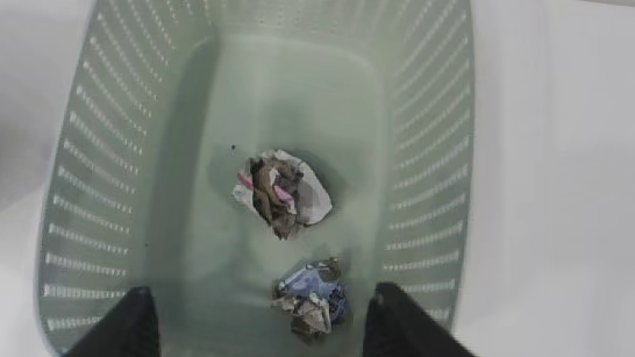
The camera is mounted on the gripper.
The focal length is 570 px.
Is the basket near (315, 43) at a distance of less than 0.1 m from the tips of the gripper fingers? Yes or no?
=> no
